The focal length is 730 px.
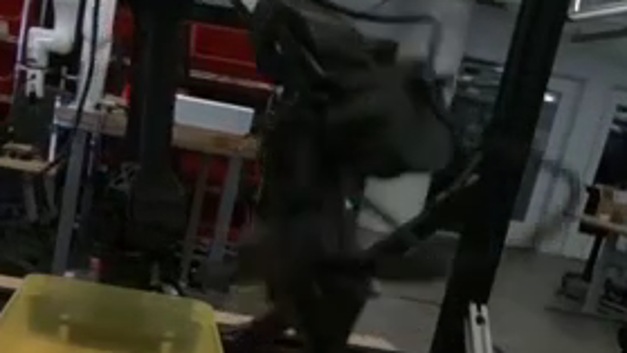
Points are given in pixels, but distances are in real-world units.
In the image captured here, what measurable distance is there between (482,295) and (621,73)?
4937 millimetres

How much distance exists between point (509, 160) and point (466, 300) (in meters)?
0.15

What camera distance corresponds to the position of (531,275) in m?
4.97

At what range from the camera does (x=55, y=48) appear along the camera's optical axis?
8.772 ft

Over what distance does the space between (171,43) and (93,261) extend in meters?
0.23

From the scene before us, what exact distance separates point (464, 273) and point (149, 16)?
1.364ft

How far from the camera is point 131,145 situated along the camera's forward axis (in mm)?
726

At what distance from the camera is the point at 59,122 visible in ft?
8.70

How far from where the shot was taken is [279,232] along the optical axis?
0.53m

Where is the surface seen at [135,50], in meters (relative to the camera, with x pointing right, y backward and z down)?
(-0.178, -0.727, -0.126)

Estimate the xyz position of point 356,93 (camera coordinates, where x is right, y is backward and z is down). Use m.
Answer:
(0.026, -0.520, -0.055)

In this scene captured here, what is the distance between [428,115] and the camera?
0.52m

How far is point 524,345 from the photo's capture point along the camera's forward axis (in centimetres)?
384.7

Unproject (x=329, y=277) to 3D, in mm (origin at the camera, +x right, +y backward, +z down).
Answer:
(10, -529, 73)

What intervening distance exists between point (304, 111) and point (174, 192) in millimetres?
239

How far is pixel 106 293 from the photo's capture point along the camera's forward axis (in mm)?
695

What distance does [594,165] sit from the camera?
5273 mm
